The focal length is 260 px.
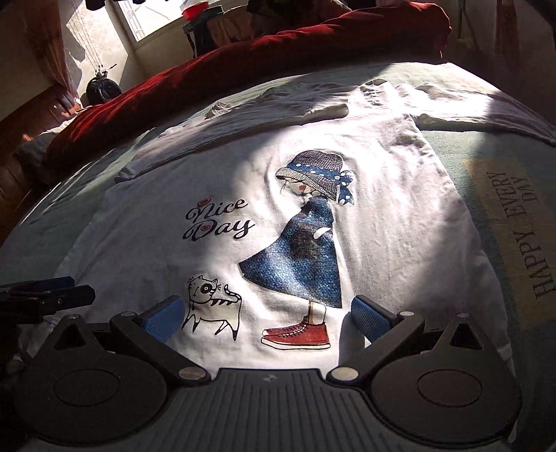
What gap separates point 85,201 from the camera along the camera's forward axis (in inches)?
17.07

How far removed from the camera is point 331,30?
0.51m

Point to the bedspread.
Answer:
(514, 236)

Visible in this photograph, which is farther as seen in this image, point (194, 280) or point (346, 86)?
point (346, 86)

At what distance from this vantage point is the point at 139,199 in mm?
308

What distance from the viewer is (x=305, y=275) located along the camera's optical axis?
0.16 meters

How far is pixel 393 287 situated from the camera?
13.7cm

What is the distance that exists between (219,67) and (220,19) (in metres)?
1.22

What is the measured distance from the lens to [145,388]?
0.154ft

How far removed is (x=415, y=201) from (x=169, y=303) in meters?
0.17

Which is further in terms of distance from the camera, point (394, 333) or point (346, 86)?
point (346, 86)

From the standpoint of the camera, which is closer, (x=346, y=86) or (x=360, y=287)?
(x=360, y=287)

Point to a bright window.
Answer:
[149,17]

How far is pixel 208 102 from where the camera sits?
1.999 ft

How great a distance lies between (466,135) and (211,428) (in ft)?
1.02

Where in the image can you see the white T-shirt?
[400,194]

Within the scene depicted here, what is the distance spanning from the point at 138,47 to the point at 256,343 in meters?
3.00

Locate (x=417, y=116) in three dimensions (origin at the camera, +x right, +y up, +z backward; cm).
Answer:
(16.5, 13.7, -23.1)

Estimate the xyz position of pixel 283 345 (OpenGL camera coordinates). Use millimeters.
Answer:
(7, -59, -137)

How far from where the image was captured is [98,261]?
0.817 feet
